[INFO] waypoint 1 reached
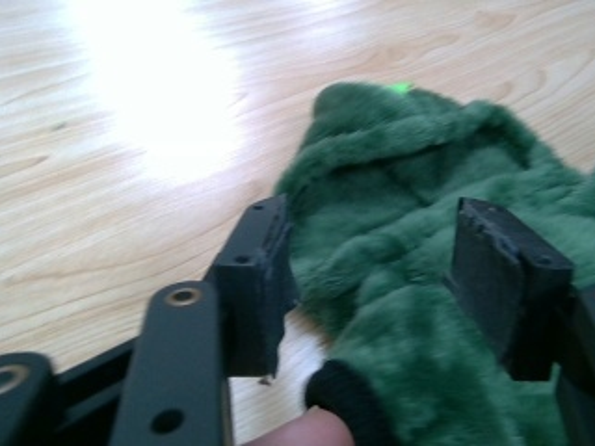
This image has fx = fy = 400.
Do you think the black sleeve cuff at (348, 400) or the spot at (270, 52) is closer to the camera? the black sleeve cuff at (348, 400)
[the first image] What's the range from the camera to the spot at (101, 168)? I'd estimate 7.3 in.
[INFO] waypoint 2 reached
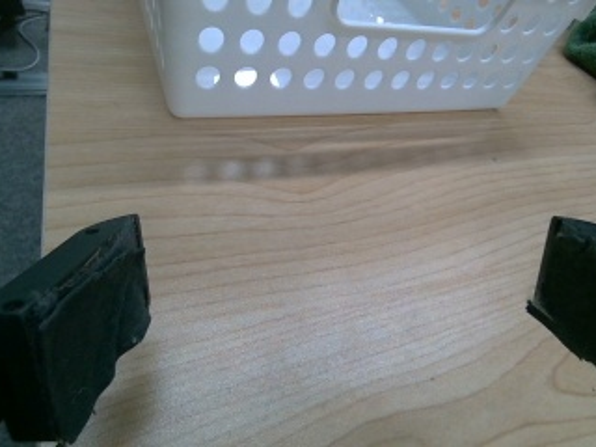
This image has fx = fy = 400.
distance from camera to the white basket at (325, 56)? Roughly 6.5 in.
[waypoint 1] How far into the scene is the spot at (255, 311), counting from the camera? About 2.9 in.
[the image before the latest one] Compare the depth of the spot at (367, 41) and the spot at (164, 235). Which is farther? The spot at (367, 41) sits farther back.
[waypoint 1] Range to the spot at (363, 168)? Looks like 6.5 in.
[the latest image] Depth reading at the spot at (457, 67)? Roughly 7.7 in from the viewpoint.
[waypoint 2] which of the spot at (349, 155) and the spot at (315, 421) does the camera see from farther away Farther: the spot at (349, 155)
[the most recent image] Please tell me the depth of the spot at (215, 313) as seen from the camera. The camera is 4.8 in from the spot at (215, 313).
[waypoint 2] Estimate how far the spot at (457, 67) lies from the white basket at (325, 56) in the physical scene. About 2.9 in, straight-line.
